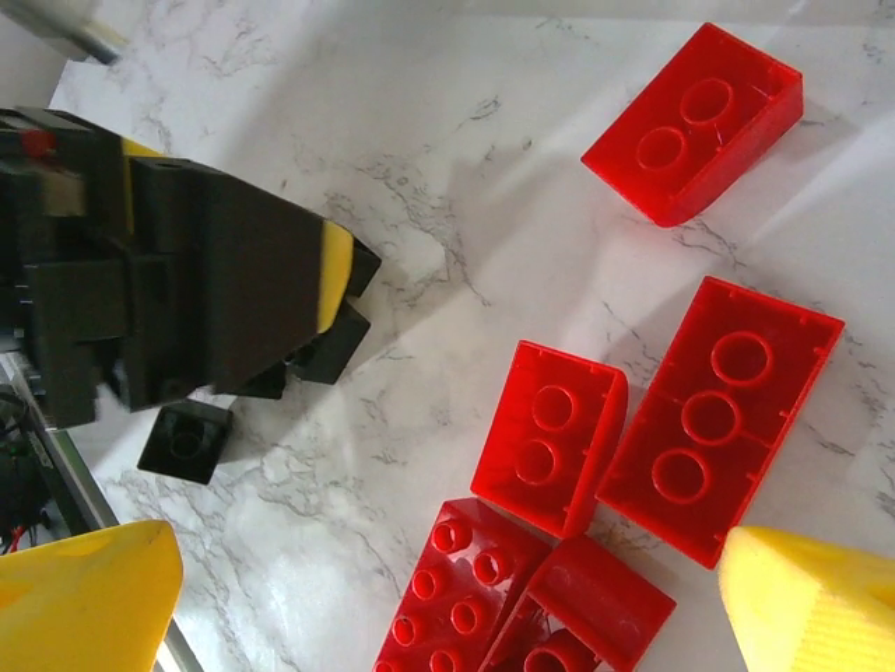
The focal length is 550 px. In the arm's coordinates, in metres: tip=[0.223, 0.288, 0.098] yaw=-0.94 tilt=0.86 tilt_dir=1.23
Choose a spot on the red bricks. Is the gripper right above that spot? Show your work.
Red bricks: at (548, 437)
Spot straight below the gripper: (590, 526)
Offset right in the picture ≈ -0.009 m
Offset up in the picture ≈ 0.023 m
Picture right, in the arm's axes = (cos(yaw), sin(yaw)) = (cos(-0.94), sin(-0.94)) = (0.590, -0.808)
Picture up, in the arm's axes = (-sin(yaw), cos(yaw)) = (0.808, 0.590)
Move = offset right · picture right + offset up · picture up = -0.009 · (0.590, -0.808) + 0.023 · (0.808, 0.590) = (0.013, 0.021) m
Target = tip + move = (0.223, 0.288) + (0.013, 0.021) = (0.236, 0.309) m
Length of the move = √(0.013² + 0.021²) = 0.025 m
Lined up (within 0.02 m)? 0.025 ≥ 0.02, so no
